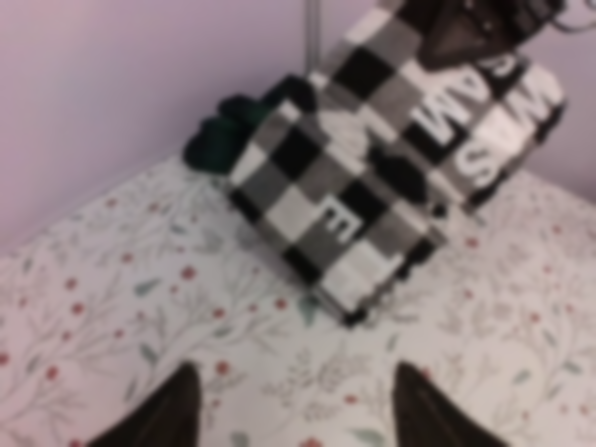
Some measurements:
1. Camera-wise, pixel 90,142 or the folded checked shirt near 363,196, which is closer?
the folded checked shirt near 363,196
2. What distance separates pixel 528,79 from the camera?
7.3 inches
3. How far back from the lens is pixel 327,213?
10.0 inches
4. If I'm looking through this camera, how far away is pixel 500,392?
7.7 inches
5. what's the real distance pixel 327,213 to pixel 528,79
7.9 inches
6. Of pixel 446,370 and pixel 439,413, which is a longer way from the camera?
pixel 446,370
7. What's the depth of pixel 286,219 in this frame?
10.5 inches
